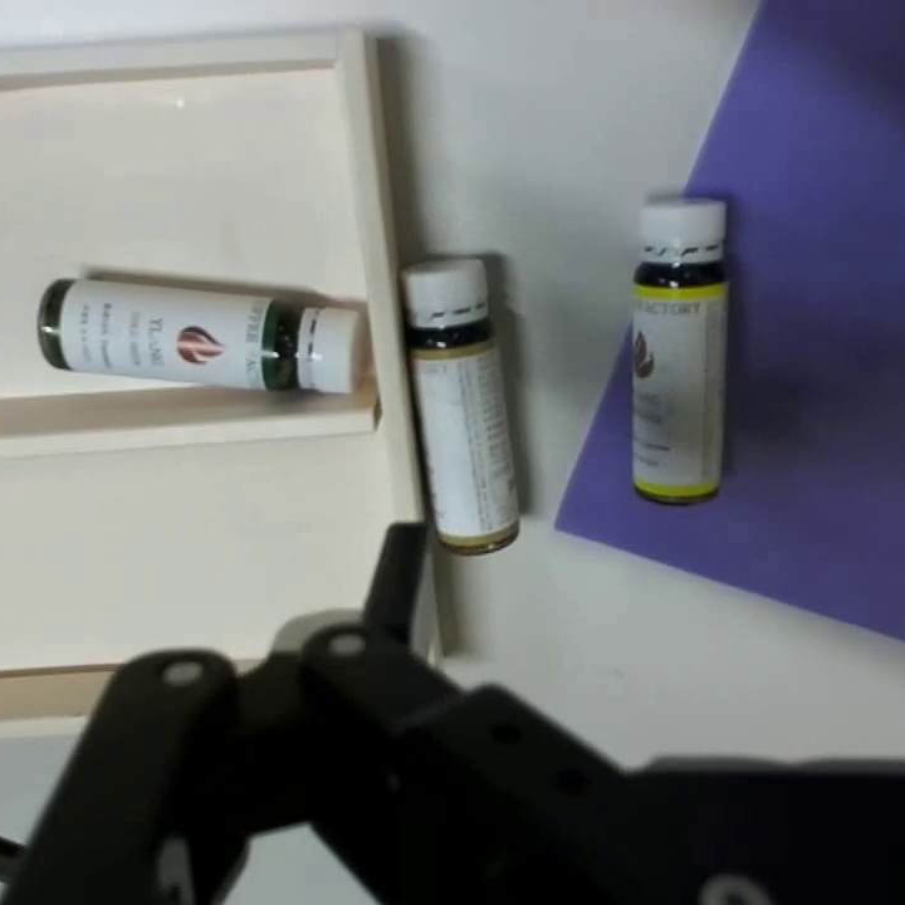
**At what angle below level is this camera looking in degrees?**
69°.

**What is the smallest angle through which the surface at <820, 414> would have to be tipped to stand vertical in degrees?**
89°.

